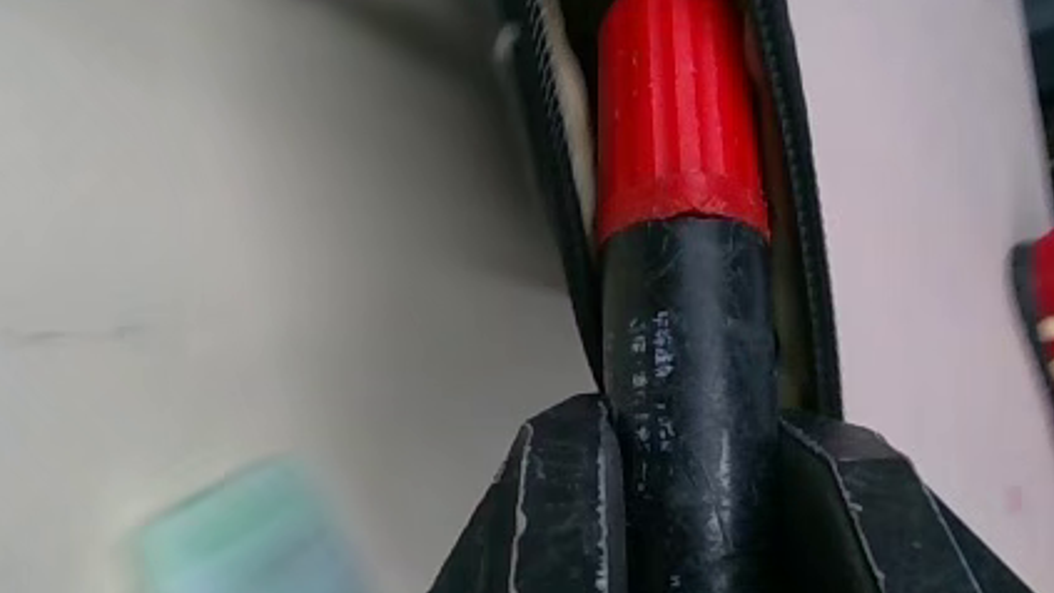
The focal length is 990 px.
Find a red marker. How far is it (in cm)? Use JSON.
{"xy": [681, 103], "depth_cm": 10.5}
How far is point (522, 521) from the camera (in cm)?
7.2
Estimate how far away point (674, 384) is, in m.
0.089
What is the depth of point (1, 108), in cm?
12.1
